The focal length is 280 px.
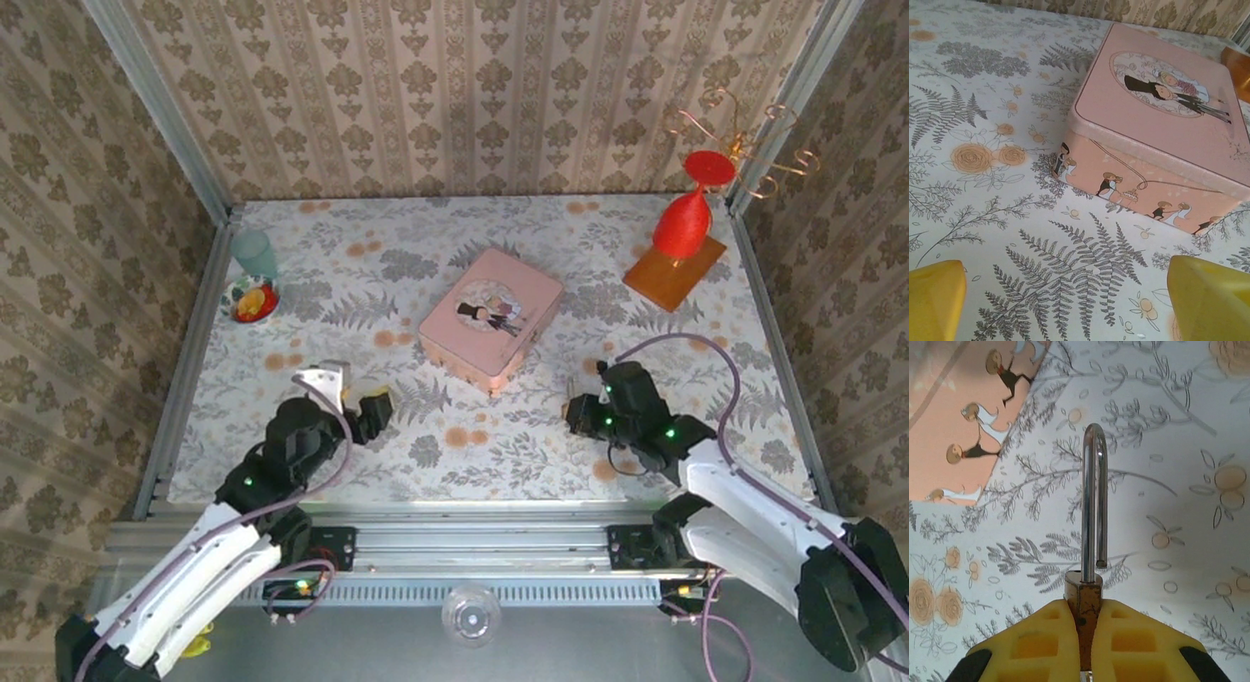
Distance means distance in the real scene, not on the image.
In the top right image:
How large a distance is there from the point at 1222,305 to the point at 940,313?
0.07m

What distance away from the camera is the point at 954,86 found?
0.33 m

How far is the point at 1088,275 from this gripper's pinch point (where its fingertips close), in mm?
151

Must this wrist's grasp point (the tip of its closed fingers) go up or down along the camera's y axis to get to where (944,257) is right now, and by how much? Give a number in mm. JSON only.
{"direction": "down", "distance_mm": 33}

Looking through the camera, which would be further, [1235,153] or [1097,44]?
[1097,44]

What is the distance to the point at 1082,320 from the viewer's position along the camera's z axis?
210 mm

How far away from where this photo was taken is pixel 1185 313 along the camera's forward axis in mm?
84

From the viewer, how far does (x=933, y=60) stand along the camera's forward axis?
35.3 cm

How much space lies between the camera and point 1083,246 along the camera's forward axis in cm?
25.0

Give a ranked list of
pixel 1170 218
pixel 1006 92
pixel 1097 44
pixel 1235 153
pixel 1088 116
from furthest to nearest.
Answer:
pixel 1097 44 > pixel 1006 92 > pixel 1170 218 > pixel 1235 153 > pixel 1088 116

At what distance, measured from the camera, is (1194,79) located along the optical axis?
0.34 metres

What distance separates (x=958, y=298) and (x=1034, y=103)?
301 millimetres

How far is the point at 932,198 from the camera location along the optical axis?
0.23m

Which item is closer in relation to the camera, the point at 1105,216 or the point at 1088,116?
the point at 1088,116

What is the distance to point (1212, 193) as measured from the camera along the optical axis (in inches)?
9.82

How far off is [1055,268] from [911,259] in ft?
0.36

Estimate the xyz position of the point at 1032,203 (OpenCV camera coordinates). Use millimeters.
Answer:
(-44, 31, 261)

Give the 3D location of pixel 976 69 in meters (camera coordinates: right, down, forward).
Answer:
(-0.141, -0.137, 0.366)

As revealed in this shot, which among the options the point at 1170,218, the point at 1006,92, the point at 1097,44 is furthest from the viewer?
the point at 1097,44

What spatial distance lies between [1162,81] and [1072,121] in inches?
5.47

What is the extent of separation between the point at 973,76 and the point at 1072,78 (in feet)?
0.48

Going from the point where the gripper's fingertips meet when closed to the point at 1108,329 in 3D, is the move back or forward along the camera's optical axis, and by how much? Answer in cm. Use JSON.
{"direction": "forward", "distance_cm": 11.8}

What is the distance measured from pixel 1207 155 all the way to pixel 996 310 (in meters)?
0.21

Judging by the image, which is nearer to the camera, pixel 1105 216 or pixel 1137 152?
pixel 1137 152

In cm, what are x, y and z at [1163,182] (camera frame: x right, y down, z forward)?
(7.5, 1.1, 25.4)

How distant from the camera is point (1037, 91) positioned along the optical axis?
37.7 cm

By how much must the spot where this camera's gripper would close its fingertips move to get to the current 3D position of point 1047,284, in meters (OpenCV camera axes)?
(-0.021, 0.056, 0.124)
